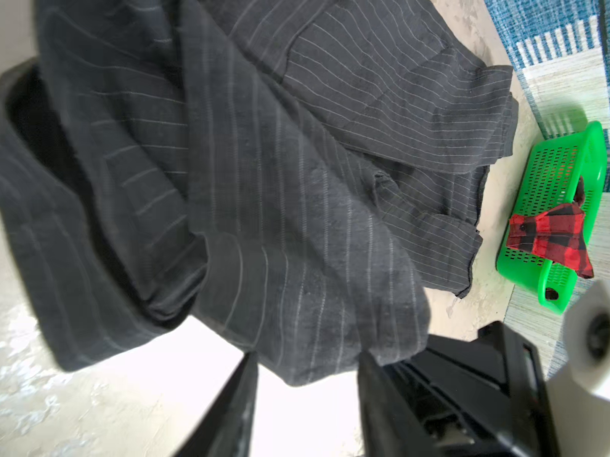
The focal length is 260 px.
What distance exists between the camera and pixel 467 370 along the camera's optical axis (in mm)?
138

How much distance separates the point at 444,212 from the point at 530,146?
39.0cm

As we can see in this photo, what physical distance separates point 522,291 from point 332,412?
660 millimetres

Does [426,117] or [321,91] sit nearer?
[321,91]

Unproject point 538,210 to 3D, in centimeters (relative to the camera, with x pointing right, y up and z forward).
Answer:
(49.4, 3.6, 53.1)

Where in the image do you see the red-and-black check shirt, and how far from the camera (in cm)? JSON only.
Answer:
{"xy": [543, 237], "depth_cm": 48.9}

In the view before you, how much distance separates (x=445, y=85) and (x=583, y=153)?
37.4 cm

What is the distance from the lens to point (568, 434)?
118 millimetres

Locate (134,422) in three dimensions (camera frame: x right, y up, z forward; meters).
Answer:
(-0.144, -0.154, 0.223)

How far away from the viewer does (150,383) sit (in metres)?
0.223

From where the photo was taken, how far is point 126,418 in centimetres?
21.9

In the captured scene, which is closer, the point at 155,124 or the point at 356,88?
the point at 155,124

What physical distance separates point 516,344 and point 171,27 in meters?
0.270

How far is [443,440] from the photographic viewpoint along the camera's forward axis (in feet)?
0.459

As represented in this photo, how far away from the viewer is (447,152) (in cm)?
37.5

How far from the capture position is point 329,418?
1.181ft

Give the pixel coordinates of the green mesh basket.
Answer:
(550, 178)

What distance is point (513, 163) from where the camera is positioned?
551mm
